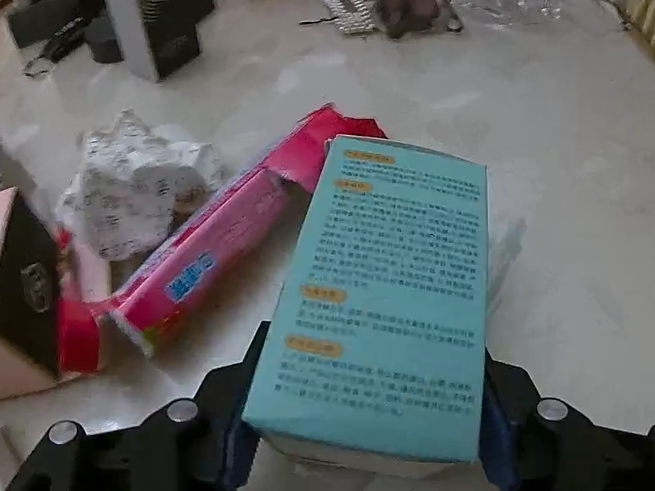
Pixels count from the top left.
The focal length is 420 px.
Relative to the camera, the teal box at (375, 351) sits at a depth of 8.5 cm.
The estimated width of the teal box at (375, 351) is 4.7 cm.
